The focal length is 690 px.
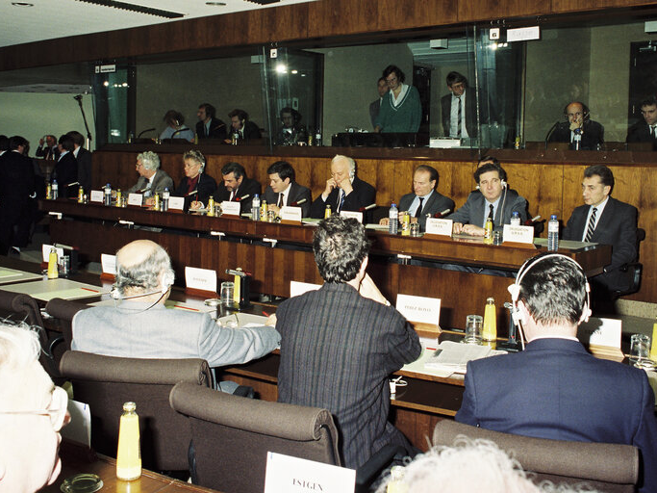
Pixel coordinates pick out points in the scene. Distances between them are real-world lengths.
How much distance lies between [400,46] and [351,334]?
19.7 ft

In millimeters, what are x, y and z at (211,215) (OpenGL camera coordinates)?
(-1003, 267, -5884)

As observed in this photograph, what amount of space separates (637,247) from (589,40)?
2.75m

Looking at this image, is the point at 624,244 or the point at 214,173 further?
the point at 214,173

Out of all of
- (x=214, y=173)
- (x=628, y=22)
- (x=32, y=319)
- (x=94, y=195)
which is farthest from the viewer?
(x=214, y=173)

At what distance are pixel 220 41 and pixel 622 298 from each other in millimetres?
5183

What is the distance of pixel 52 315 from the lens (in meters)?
2.66

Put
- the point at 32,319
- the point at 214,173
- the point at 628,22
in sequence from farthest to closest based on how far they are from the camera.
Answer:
the point at 214,173
the point at 628,22
the point at 32,319

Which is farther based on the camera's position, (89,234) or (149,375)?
(89,234)

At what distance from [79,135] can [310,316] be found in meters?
8.29

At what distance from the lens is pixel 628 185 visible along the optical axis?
577 centimetres

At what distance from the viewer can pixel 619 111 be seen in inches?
264

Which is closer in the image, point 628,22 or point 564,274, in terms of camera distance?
point 564,274

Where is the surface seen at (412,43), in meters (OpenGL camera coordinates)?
(0.88, 2.12, -7.21)

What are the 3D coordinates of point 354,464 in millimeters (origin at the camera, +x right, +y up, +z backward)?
(75, -627, -1982)

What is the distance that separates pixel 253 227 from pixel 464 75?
109 inches

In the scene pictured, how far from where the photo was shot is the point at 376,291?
2.81 meters

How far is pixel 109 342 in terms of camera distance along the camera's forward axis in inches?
87.2

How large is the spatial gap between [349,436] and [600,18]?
16.7 feet

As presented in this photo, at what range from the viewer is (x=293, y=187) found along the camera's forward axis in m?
6.52

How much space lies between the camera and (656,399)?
6.84ft

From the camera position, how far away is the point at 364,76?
28.1ft

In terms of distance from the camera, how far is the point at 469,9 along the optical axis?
20.5 ft
